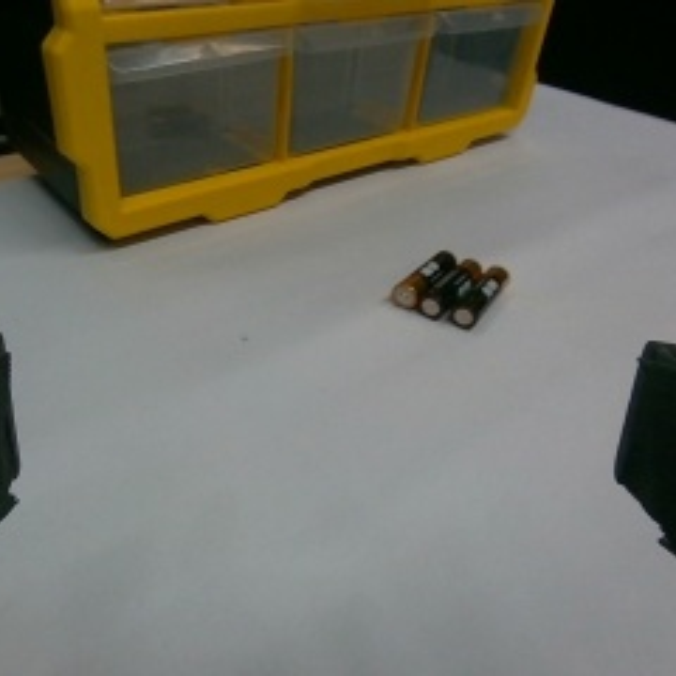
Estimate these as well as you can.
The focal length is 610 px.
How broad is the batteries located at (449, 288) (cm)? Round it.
4
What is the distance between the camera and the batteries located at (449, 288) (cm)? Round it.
31
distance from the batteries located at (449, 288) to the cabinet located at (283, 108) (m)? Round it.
0.16
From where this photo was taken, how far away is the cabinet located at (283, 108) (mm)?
379
